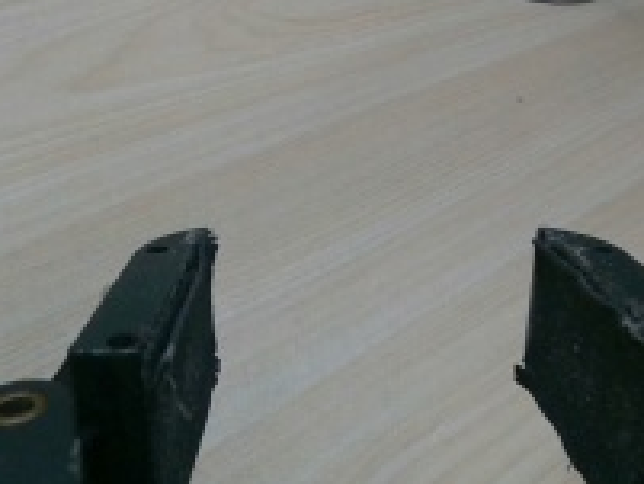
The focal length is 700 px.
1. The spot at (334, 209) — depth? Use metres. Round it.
0.23 m
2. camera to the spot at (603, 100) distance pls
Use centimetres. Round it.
32 cm
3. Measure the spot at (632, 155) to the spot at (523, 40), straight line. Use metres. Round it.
0.08 m
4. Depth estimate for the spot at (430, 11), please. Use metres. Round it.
0.33 m
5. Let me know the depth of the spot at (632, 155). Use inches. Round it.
12 in
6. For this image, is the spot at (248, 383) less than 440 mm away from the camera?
yes
